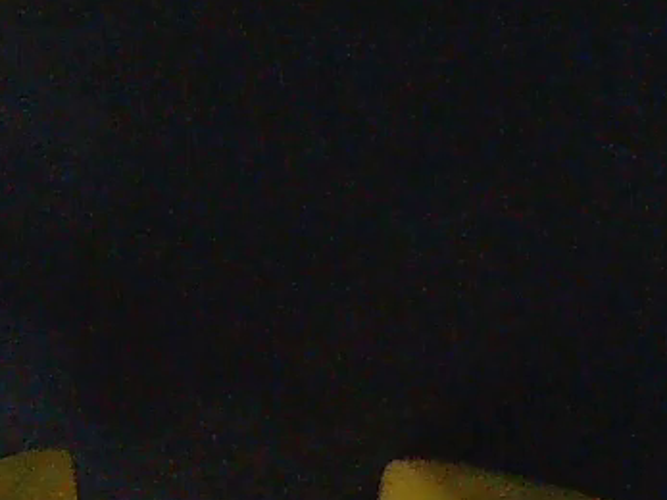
**Question:** Is distance camera to pixel (95, 383) smaller than 20 centimetres?
(A) No
(B) Yes
**Answer:** B

**Question:** Give me the range from the camera to pixel (29, 424).
(A) 1.5 centimetres
(B) 10.2 centimetres
(C) 2.8 centimetres
(D) 5.4 centimetres
**Answer:** B

**Question:** Could you estimate how far pixel (39, 137) is from the camera?
(A) 16.3 centimetres
(B) 7.8 centimetres
**Answer:** B

